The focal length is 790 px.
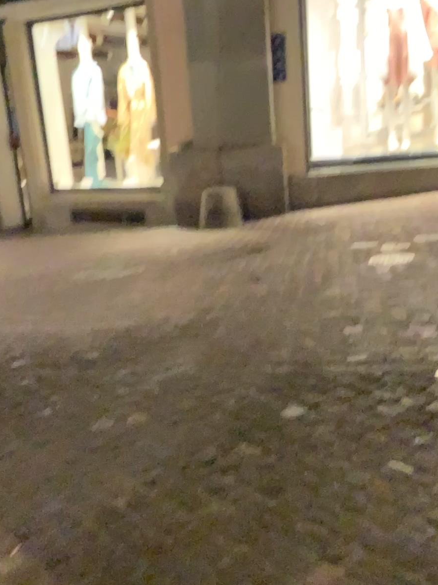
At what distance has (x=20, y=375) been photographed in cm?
374

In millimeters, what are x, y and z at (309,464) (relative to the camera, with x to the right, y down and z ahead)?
(286, 548, 2497)

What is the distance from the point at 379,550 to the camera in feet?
6.63

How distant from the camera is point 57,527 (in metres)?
2.37

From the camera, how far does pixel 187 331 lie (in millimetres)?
4073

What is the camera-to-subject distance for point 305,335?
12.3ft

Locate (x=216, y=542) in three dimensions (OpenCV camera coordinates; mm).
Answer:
(-7, 688, 2162)

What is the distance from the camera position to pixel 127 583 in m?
2.06

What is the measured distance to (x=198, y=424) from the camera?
290cm

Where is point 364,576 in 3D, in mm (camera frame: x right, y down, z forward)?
(360, 700, 1932)

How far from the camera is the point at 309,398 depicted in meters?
3.01

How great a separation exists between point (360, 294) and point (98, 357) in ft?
4.64

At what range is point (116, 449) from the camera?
9.21ft
